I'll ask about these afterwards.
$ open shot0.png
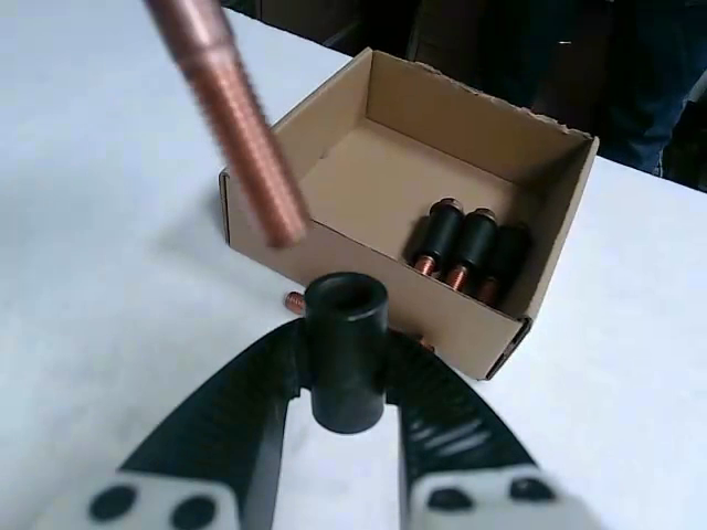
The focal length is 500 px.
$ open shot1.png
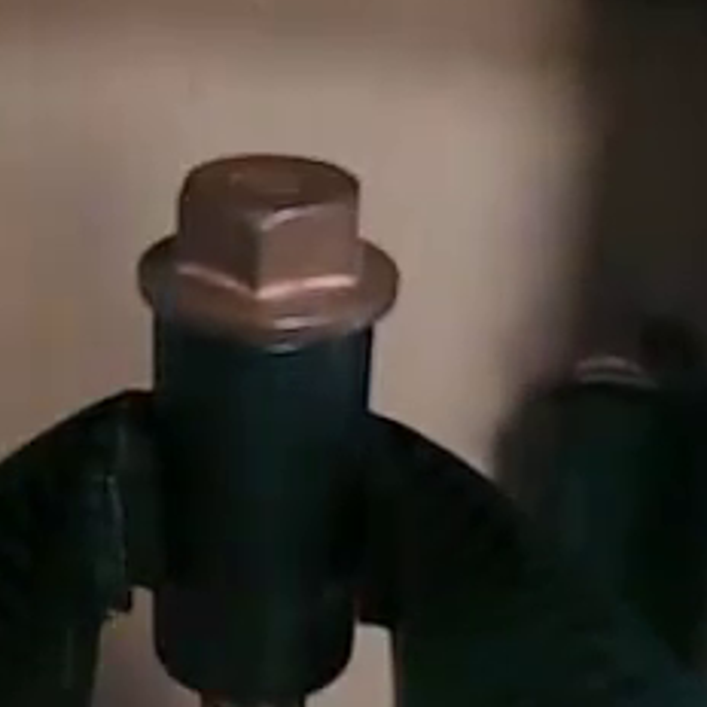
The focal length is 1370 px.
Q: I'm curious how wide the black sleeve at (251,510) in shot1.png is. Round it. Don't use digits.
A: Two centimetres.
